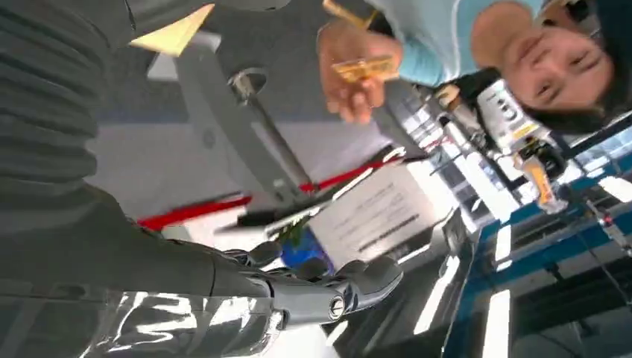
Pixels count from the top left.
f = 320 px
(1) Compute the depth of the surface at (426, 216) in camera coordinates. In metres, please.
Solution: 7.26
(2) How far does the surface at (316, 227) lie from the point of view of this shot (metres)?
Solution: 8.51
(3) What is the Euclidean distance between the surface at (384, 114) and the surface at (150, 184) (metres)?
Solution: 2.33
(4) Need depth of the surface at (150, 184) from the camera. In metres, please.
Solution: 2.61
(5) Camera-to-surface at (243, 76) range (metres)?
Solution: 2.03
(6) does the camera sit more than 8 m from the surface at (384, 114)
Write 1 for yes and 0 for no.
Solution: 0
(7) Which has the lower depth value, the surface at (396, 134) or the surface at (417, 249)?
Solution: surface at (396, 134)
